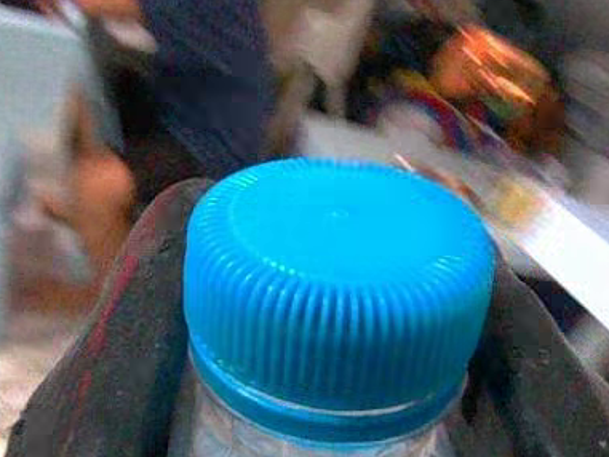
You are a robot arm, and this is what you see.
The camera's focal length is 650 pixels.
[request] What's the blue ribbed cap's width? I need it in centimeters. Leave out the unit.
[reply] 2.9
